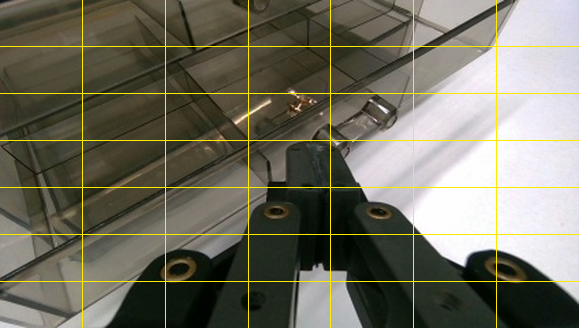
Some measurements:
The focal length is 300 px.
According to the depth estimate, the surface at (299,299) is 123 millimetres from the camera.
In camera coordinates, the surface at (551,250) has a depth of 131 millimetres.
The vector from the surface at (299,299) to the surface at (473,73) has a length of 194 millimetres.
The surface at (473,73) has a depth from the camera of 207 millimetres.
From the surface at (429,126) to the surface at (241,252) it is 155 millimetres.
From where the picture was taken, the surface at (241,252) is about 60 millimetres away.
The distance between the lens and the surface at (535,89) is 196 millimetres.
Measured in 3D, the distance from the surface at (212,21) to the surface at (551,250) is 172 millimetres.
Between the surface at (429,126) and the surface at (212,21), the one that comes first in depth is the surface at (212,21).
